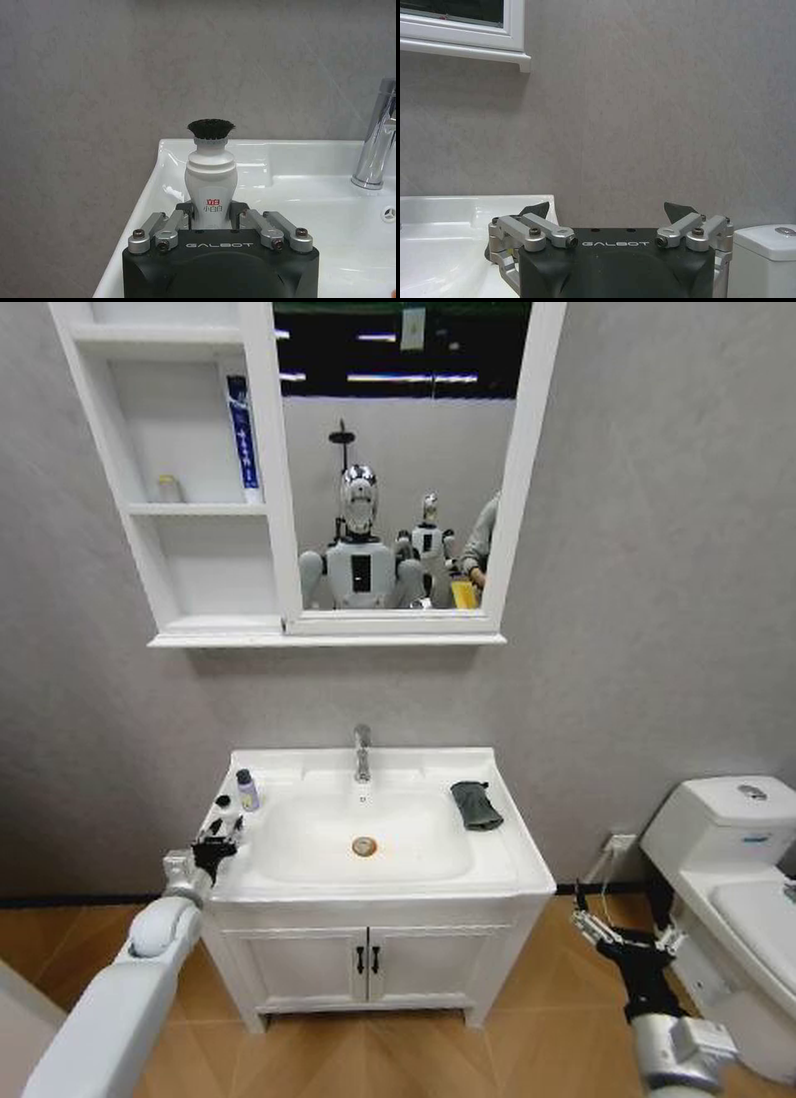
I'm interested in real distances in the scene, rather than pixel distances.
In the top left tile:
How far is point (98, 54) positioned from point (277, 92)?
0.352 meters

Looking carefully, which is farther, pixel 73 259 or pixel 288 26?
pixel 73 259

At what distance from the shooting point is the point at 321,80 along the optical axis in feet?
1.556

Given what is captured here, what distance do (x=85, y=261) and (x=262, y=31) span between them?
638 mm

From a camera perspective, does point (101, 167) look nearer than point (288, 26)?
No

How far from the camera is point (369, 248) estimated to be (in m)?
0.408

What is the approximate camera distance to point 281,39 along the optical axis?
1.483 feet

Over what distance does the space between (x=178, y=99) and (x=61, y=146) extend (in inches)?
10.35

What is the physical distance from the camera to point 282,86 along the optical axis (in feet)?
1.560

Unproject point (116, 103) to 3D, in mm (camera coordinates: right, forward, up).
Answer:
(-162, 479, 97)

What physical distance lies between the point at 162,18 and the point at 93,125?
244 millimetres

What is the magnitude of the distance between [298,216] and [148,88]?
1.166 feet

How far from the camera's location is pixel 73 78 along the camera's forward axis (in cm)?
46.4

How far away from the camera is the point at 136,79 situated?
467 millimetres

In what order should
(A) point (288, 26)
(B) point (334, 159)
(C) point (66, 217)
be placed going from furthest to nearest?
(C) point (66, 217) > (B) point (334, 159) > (A) point (288, 26)

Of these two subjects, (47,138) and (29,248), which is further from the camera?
(29,248)

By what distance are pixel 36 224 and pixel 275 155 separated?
55.2 cm

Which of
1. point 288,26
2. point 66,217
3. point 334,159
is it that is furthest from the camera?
point 66,217

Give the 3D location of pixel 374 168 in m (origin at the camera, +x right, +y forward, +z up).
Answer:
(0.318, 0.439, -0.029)

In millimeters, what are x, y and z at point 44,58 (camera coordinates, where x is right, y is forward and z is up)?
(-289, 452, 177)

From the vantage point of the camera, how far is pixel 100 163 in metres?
0.514

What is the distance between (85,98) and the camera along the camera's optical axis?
1.559 feet

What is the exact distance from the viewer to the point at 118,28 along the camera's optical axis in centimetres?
44.1
